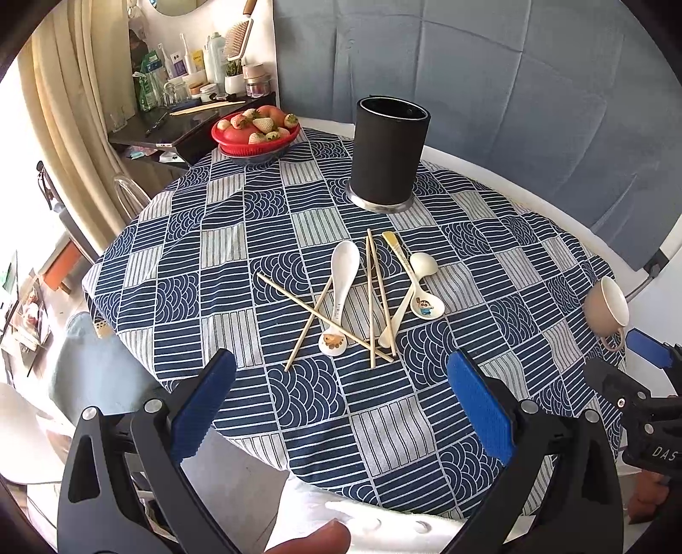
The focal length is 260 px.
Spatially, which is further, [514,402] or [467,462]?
[467,462]

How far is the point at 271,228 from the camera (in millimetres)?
380

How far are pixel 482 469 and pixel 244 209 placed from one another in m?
0.50

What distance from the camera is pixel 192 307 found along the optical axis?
300 mm

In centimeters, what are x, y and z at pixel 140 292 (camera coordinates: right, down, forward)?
(-28.9, 2.2, 30.1)

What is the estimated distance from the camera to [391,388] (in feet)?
0.85

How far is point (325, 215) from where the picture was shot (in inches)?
15.73

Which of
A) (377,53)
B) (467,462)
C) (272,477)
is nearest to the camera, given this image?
(467,462)

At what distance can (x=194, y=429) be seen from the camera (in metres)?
0.07

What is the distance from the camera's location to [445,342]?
28.9cm

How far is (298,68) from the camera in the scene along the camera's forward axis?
0.52 metres

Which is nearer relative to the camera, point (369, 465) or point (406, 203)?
point (369, 465)

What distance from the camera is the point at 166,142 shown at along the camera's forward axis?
0.43 m

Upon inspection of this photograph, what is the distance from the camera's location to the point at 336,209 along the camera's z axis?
40.8 cm

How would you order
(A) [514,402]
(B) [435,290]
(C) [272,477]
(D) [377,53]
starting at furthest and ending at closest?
(C) [272,477] > (D) [377,53] > (B) [435,290] > (A) [514,402]

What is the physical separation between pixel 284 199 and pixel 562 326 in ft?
1.65

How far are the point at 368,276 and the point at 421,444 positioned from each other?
21.0 centimetres

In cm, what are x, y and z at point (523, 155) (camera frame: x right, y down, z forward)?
(40.5, -26.8, 42.9)

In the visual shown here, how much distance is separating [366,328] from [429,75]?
1.697 ft

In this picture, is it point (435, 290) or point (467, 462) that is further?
point (435, 290)

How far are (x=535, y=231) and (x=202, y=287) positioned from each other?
0.59 meters

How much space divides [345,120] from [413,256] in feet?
1.50

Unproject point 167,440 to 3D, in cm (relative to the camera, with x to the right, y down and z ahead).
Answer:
(-5.2, 4.9, 5.5)
